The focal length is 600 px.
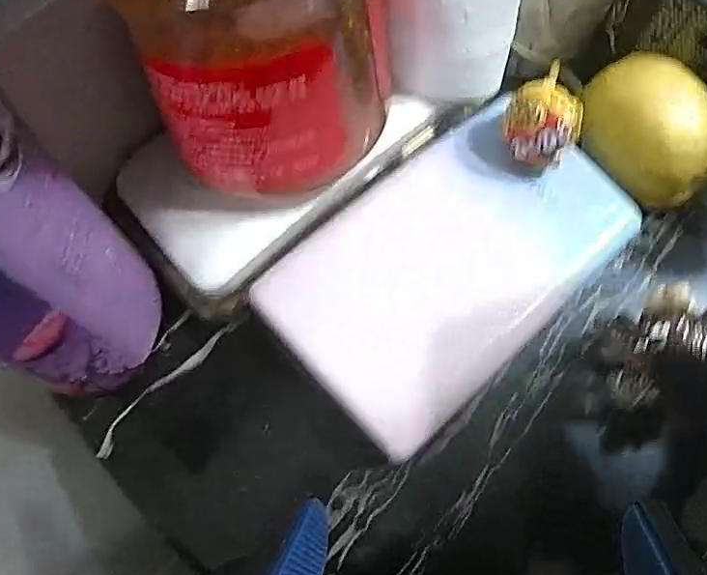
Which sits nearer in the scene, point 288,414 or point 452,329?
point 452,329

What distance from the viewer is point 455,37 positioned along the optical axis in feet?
0.55

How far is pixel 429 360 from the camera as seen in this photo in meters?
0.17

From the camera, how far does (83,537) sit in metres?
0.36

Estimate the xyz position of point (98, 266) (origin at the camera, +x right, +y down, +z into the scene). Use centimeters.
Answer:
(-7.0, -0.7, 15.0)

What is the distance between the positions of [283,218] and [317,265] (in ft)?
0.06

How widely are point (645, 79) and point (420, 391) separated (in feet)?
0.44

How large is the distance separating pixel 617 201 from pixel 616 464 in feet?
0.30

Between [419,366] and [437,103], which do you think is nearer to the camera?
[419,366]

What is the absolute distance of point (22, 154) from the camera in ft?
0.37

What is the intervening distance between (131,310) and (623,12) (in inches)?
8.26

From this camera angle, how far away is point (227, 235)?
181 mm

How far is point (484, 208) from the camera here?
182 millimetres

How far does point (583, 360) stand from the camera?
198 millimetres

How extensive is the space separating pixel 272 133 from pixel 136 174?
0.07 metres

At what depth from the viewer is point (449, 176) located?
0.608ft

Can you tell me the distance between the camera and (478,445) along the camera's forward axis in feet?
0.62

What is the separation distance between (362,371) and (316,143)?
0.06 meters

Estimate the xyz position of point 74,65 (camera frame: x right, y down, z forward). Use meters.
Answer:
(-0.080, -0.062, 0.145)

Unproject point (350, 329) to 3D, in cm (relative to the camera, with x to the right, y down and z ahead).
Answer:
(-0.1, 1.2, 17.0)
